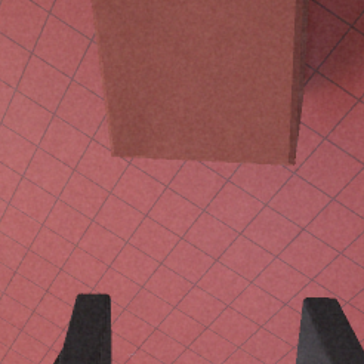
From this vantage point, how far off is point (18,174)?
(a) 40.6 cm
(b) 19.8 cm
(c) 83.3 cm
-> b
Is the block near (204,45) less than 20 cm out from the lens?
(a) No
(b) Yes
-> b
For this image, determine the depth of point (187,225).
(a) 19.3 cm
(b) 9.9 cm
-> a
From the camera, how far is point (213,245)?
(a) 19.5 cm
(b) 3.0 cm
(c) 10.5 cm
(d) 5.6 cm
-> a
